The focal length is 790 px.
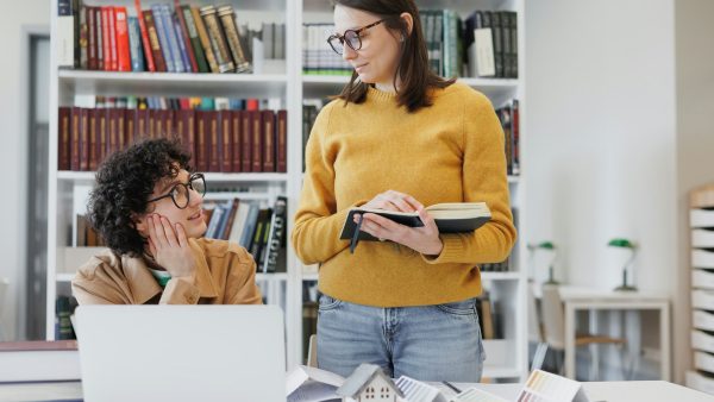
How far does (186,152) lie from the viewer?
5.74ft

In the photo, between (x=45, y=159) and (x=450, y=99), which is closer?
(x=450, y=99)

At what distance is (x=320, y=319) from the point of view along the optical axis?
1.62 meters

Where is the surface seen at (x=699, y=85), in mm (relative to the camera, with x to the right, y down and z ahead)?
(1890, -641, 4340)

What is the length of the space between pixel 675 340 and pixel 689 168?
0.95m

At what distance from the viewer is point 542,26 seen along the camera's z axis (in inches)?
258

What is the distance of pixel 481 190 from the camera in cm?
157

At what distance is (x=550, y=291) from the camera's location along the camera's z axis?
15.7 feet

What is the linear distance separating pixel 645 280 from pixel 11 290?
377 cm

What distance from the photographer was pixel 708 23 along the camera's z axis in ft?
14.2

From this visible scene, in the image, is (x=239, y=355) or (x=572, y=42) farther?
(x=572, y=42)

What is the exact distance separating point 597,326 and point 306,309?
303cm

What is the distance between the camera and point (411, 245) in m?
1.50

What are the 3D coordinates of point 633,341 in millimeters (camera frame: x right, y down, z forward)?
(1720, 876, 4883)

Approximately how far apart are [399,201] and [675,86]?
3413mm

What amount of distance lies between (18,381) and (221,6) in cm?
207

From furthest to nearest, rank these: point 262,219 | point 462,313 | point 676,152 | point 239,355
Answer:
point 676,152 → point 262,219 → point 462,313 → point 239,355

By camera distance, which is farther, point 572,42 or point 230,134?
point 572,42

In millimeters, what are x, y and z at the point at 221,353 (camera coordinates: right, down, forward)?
(-155, 176, 904)

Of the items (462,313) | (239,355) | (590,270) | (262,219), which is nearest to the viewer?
(239,355)

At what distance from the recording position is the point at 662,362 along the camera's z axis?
170 inches

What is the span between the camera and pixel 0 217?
466 centimetres

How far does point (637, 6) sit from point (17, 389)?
15.1 feet
